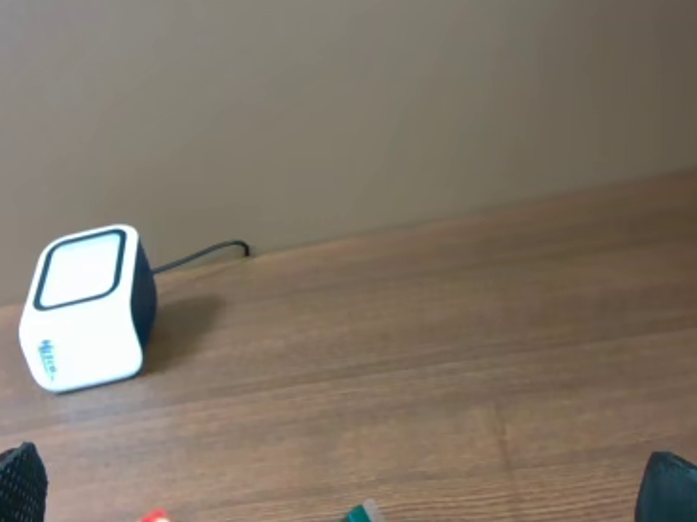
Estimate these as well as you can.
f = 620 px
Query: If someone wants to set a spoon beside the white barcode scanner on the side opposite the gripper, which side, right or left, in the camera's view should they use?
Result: left
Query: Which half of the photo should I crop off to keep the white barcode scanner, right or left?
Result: right
